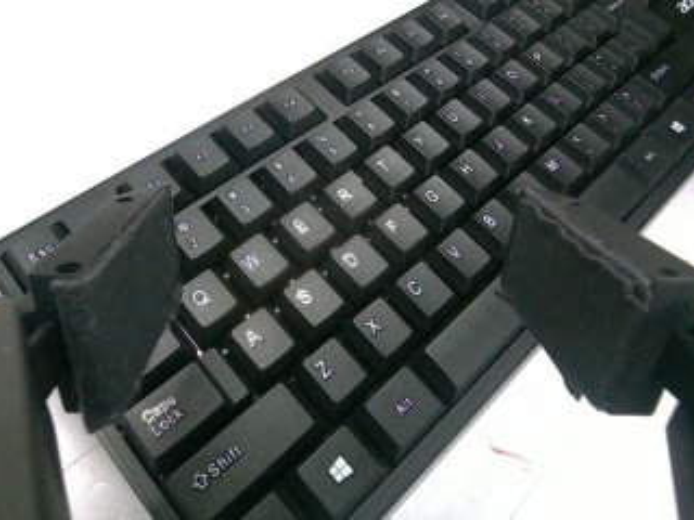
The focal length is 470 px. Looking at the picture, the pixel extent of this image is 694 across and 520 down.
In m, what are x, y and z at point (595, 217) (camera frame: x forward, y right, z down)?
(0.091, 0.046, -0.008)

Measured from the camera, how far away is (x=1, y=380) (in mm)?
56

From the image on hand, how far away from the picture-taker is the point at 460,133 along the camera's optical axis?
0.174 metres

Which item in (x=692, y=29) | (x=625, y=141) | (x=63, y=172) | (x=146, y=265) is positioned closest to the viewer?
(x=146, y=265)

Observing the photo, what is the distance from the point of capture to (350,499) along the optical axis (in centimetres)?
11.6

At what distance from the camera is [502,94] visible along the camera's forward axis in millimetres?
186

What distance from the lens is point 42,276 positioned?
67 millimetres

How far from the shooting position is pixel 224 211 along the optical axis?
14.4 centimetres

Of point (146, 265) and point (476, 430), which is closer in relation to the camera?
point (146, 265)

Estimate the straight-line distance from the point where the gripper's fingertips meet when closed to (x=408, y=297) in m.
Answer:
0.043

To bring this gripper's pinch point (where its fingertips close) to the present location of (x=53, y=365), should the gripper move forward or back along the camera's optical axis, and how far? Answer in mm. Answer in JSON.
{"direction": "back", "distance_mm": 38}

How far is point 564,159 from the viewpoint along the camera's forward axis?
0.177m

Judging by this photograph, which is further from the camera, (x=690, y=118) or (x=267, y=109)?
(x=690, y=118)

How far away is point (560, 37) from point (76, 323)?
0.219m

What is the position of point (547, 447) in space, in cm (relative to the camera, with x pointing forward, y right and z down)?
(14.8, 6.1, 5.7)

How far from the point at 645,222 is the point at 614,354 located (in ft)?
0.407

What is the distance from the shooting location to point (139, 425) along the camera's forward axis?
0.113m

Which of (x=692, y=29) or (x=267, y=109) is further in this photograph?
(x=692, y=29)

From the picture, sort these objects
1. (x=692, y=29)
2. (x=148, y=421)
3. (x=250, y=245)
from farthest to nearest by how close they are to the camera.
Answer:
(x=692, y=29)
(x=250, y=245)
(x=148, y=421)

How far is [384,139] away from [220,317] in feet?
0.285

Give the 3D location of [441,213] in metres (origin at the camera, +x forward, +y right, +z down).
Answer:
(0.156, 0.030, -0.015)

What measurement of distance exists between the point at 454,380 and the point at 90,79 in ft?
0.585

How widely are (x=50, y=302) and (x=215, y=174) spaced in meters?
0.087

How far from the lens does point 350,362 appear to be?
13.0cm

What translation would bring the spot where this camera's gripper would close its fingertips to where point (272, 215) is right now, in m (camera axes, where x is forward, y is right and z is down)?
(0.040, -0.020, -0.009)

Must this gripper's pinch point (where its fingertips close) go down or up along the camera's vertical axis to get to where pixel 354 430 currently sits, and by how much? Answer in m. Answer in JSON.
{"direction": "down", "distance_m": 0.050}

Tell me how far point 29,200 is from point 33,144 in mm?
25
